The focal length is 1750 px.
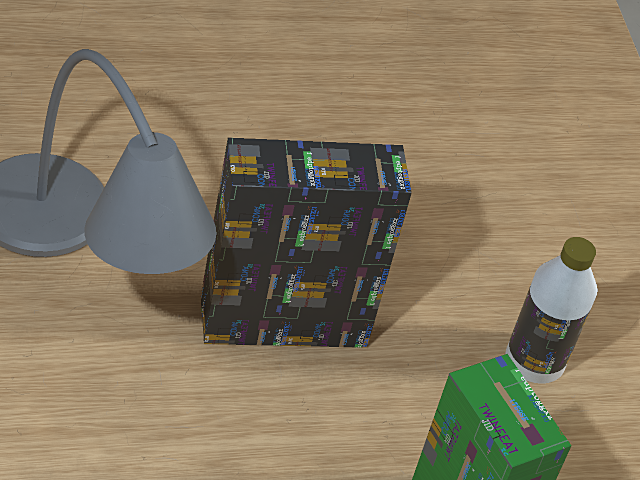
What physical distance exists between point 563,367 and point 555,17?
1.789 feet

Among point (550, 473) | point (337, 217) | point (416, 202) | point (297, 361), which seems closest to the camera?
point (550, 473)

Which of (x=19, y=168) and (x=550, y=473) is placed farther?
(x=19, y=168)

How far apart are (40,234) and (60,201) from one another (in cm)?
4.8

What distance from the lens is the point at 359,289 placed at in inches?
63.76

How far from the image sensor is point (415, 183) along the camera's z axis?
1.85 metres

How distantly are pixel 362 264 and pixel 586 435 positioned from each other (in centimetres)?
27.7

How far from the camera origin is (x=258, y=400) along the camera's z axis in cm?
162.5

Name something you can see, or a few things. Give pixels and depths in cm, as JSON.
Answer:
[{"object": "bottle", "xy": [554, 313], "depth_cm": 161.7}]

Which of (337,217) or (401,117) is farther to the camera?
(401,117)

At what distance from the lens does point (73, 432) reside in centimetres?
156.8

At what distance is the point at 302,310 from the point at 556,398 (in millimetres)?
263

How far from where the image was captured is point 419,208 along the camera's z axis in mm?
1824

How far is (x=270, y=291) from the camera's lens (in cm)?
160.9

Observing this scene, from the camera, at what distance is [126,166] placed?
4.705 ft

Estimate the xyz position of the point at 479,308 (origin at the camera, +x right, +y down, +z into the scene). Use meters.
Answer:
(0.159, 0.068, 1.745)

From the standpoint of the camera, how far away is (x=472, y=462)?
1455 mm

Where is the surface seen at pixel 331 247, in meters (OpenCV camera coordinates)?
(0.010, 0.007, 1.571)
